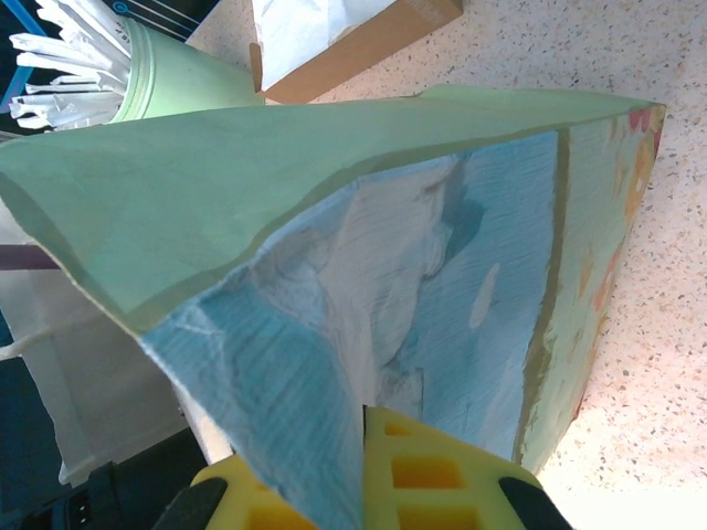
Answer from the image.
the point at <323, 32> depth value: 390 mm
the point at <136, 256> observed depth: 61 mm
estimated 3D distance, the point at <644, 508> to the point at <166, 110>: 522 mm
distance camera to the point at <429, 472>: 72 mm
the point at <376, 166> depth estimate: 89 mm
the point at <376, 166> distance from the point at <429, 472>: 58 mm
3D dist the point at <323, 32> to the point at <136, 256>: 393 mm
camera depth of the point at <227, 191>: 79 mm
